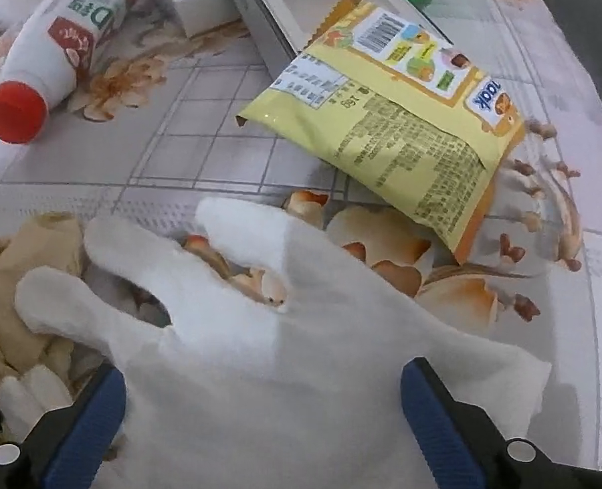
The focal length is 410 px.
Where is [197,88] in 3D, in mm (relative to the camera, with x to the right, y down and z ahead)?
(-63, -99, 242)

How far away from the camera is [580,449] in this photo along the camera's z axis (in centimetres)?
11.4

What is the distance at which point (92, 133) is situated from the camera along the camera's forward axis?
23.1cm

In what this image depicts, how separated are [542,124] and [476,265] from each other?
0.371 ft

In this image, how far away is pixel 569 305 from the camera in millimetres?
148

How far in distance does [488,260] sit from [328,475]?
0.354ft

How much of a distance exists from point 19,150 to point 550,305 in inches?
12.87

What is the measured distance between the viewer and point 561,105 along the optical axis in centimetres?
21.2

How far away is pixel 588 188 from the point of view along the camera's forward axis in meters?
0.178

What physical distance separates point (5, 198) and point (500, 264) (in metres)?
0.276

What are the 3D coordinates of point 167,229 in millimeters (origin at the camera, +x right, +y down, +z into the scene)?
(-61, -7, 182)

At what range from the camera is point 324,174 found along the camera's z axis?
7.60 inches

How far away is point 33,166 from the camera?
0.729 feet

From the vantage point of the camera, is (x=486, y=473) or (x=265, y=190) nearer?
(x=486, y=473)

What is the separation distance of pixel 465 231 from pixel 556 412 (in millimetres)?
82

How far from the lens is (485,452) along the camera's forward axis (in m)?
0.073

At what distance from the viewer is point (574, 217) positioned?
0.170 metres

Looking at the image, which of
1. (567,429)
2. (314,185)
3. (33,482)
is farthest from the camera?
(314,185)

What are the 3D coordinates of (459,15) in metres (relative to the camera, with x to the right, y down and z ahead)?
(0.133, -0.187, 0.281)

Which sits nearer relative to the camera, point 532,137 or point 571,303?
point 571,303

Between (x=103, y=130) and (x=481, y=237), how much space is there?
0.728 feet

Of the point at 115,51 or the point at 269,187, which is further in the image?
the point at 115,51

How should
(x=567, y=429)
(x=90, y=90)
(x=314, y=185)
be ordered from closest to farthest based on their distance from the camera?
(x=567, y=429), (x=314, y=185), (x=90, y=90)
